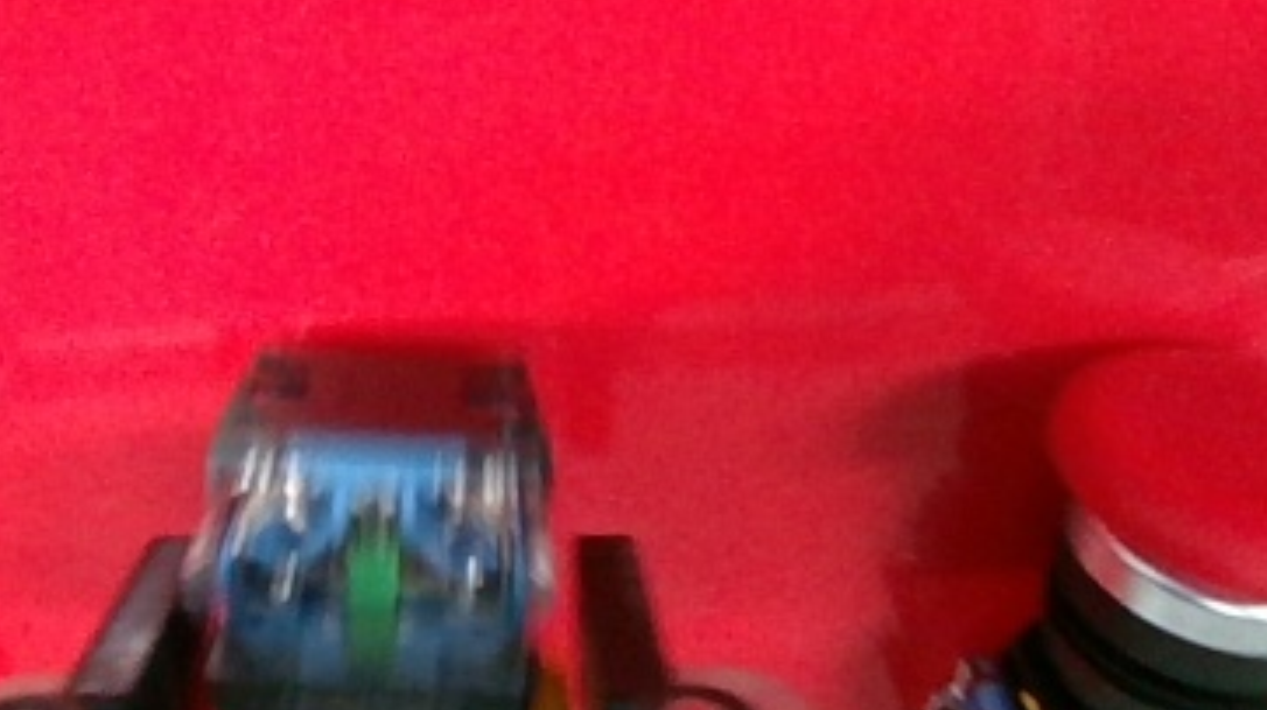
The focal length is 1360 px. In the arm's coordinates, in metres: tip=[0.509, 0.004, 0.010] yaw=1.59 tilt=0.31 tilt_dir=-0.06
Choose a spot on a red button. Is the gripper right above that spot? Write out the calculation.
Red button: pixel (1244, 477)
Where the gripper would land: (394, 670)
Error right in the image ~ 0.095 m
Error up in the image ~ 0.029 m
Image right, in the arm's axes = (cos(yaw), sin(yaw)) = (cos(1.59), sin(1.59)) = (-0.019, 1.000)
Image up, in the arm's axes = (-sin(yaw), cos(yaw)) = (-1.000, -0.019)
Move = error right * image right + error up * image up = 0.095 * (-0.019, 1.000) + 0.029 * (-1.000, -0.019) = (-0.031, 0.094) m
New position = tip + move = (0.509, 0.004) + (-0.031, 0.094) = (0.478, 0.098) m
Length of the move = sqrt((-0.031)**2 + 0.094**2) = 0.099 m
Lined up (within 0.02 m)? 0.099 >= 0.02, so no
